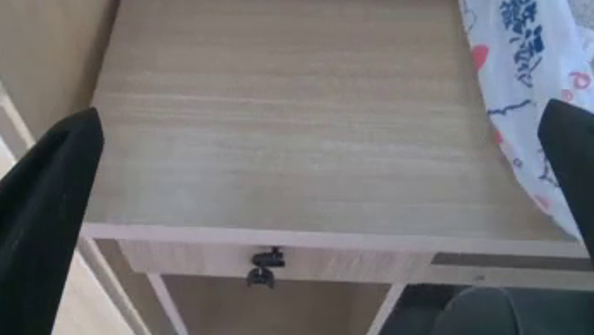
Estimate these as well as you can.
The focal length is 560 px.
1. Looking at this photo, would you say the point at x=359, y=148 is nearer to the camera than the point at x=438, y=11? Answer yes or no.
Yes
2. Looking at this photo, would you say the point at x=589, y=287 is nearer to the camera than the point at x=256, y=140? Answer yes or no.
No
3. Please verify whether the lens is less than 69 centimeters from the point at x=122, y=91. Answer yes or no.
Yes
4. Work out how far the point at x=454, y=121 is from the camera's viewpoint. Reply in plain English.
The depth is 50.7 centimeters.
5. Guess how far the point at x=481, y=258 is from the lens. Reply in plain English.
Close to 52.5 centimeters.
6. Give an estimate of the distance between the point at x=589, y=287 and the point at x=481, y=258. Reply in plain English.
Straight line: 13.4 centimeters.
